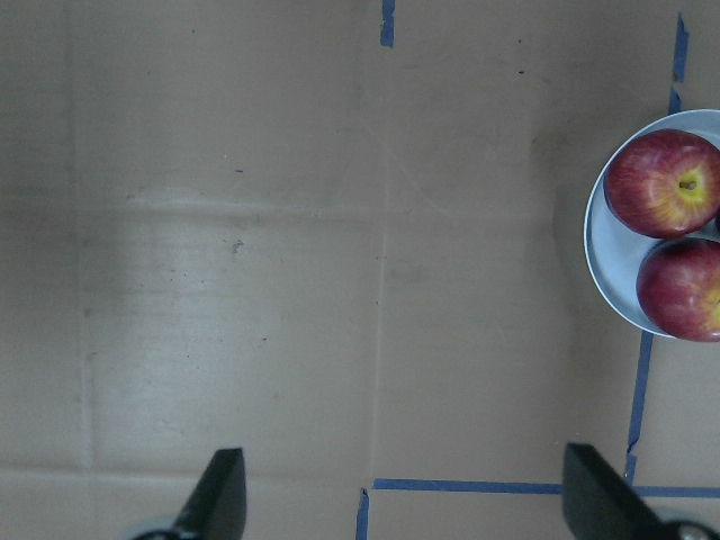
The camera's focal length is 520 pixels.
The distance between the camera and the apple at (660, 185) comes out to 0.360 metres.
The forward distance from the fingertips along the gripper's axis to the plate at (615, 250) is 0.277 metres.
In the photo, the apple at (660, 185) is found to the right of the gripper.
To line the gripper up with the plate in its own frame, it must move 0.047 metres up.
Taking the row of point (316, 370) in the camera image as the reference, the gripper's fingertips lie below it.
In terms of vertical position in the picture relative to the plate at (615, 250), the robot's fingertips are further down.
